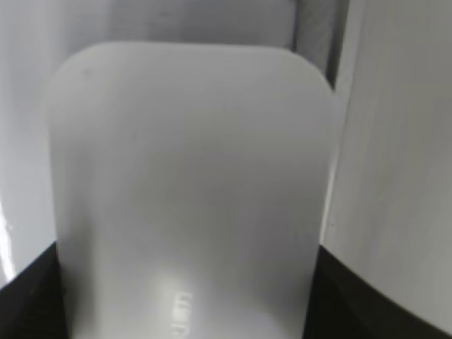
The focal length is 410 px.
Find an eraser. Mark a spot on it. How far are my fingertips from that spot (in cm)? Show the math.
Where the fingertips would meet: at (181, 263), depth ≈ 12.1 cm
Eraser: at (189, 174), depth ≈ 9.2 cm
Forward = object depth − fingertip depth = 9.2 − 12.1 = -2.9 cm
Right of the fingertips ≈ 0.2 cm
Down from the fingertips ≈ -2.6 cm
Total distance = √(forward² + right² + down²) = √((-2.9)² + 0.2² + (-2.6)²) = 3.9 cm
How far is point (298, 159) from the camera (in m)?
0.091
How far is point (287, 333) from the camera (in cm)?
10.5
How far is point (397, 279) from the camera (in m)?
0.156
